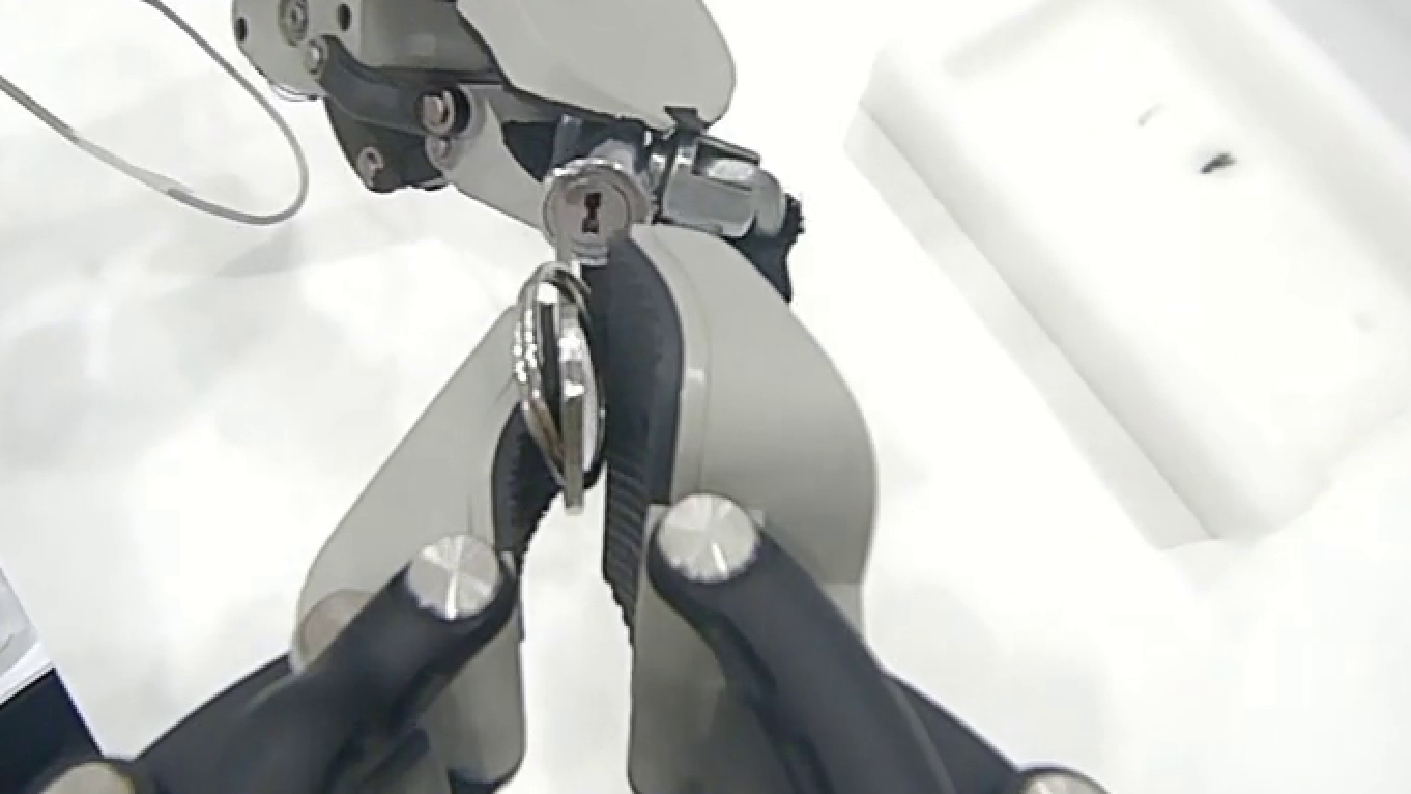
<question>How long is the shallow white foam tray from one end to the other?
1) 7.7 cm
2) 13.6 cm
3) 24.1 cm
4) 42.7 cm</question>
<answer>3)</answer>
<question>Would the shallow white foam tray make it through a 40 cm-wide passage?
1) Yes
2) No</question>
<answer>1)</answer>
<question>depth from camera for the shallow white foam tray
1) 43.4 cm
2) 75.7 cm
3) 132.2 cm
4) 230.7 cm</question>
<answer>1)</answer>
